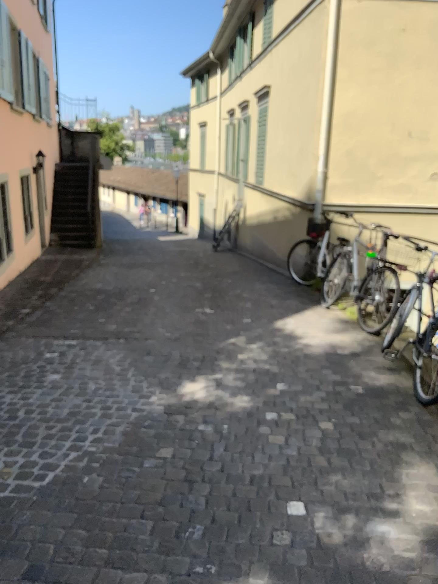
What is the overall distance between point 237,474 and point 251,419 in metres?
0.62

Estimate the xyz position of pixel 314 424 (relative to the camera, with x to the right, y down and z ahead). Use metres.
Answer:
(0.58, 0.81, 3.00)

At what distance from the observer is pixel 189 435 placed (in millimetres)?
2859

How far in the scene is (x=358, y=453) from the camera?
2.65 metres

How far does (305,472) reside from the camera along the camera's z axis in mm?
2477

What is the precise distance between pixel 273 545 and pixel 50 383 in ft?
7.34

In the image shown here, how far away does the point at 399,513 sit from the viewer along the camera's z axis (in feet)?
7.14

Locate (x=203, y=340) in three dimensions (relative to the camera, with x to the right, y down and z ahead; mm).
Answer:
(-163, 478, 4746)

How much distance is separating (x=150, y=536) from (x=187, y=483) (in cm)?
39

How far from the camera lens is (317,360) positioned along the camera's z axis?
4148 mm

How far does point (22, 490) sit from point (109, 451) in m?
0.49

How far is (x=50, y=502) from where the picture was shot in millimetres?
2242

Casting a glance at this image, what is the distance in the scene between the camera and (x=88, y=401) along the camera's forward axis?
131 inches

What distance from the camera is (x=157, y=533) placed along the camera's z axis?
6.66 ft

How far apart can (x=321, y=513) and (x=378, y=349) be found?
2479 millimetres

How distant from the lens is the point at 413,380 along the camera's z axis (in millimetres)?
3664

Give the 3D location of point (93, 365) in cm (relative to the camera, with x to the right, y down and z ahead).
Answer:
(-103, 61, 402)

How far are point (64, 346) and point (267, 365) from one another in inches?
73.3
